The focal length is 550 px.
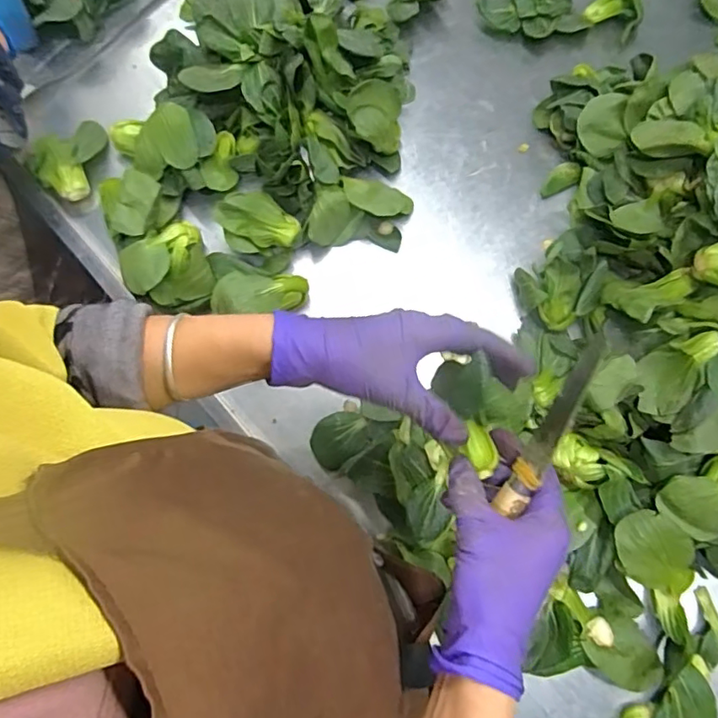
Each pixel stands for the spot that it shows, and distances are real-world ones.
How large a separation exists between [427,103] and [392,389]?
0.462 m

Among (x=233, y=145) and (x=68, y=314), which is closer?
(x=68, y=314)

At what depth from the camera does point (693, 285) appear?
1.745 ft

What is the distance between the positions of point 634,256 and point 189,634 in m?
0.536

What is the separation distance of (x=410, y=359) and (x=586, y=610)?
1.150ft

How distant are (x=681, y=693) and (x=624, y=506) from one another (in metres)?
0.178

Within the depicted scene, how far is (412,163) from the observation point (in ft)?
2.144

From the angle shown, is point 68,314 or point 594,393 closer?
point 68,314

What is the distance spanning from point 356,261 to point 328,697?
1.555 feet

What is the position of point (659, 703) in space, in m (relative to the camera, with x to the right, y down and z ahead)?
(0.272, 0.311, 0.503)

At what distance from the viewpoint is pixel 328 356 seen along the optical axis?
1.192 feet

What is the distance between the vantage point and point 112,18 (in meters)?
0.691

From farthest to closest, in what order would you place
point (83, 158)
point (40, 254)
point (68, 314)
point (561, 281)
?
1. point (40, 254)
2. point (83, 158)
3. point (561, 281)
4. point (68, 314)

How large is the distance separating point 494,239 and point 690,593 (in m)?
0.414

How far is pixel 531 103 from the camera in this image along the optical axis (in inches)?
26.75

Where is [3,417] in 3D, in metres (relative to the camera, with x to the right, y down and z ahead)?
(-0.126, 0.020, 0.200)

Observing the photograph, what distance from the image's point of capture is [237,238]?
1.891 ft

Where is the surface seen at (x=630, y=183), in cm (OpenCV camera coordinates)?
(30.0, -19.4, 59.6)

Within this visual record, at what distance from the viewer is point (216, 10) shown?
581mm

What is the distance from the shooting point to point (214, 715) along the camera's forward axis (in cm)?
18.0

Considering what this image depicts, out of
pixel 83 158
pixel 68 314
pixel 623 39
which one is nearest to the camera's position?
pixel 68 314

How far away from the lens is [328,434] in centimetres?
56.7

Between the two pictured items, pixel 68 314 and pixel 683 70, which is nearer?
pixel 68 314
